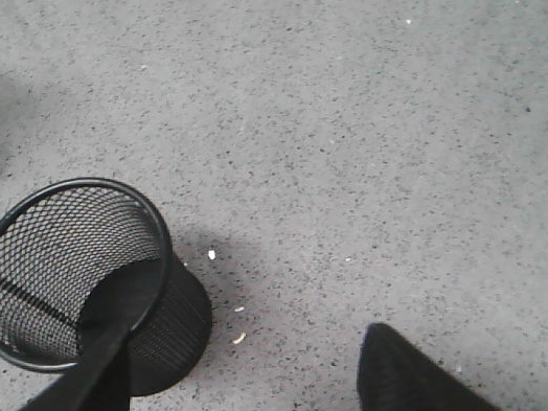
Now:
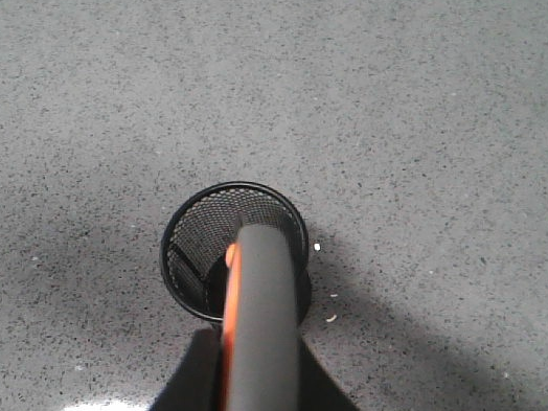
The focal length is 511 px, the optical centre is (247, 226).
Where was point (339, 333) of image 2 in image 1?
[251, 355]
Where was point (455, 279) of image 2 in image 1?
[377, 263]
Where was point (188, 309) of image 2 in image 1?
[11, 362]
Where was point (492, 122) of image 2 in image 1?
[387, 81]
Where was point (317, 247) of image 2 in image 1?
[212, 254]
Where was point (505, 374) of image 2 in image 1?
[457, 368]
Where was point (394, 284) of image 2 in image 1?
[308, 282]
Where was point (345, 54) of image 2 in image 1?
[215, 35]
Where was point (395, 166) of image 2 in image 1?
[289, 146]
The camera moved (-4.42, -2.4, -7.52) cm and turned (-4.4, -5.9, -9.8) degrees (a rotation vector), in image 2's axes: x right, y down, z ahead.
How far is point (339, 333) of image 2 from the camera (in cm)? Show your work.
Same point in image 1: (251, 355)
Lens distortion: small
Without the rotation = (251, 355) rotated by (4.4, 5.9, 9.8) degrees = (285, 318)
Shift in x = 285 - 339 = -54 px
Pixels from centre = 285 - 247 = 38 px
Depth = (focal length * move right - pixels from centre * move ahead) / shift = (511 * (-4.42) - 38 * (-7.52)) / (-54) = (-2258.62 - (-285.76)) / (-54) = -1972.86 / (-54) = 36.5 cm
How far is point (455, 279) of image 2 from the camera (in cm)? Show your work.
Same point in image 1: (377, 263)
Lens distortion: small
Without the rotation = (377, 263) rotated by (4.4, 5.9, 9.8) degrees = (429, 251)
Shift in y = 251 - 279 = -28 px
Pixels from centre = 251 - 226 = 25 px
Depth = (focal length * move down - pixels from centre * move ahead) / shift = (511 * (-2.4) - 25 * (-7.52)) / (-28) = (-1226.4 - (-188)) / (-28) = -1038.4 / (-28) = 37.1 cm
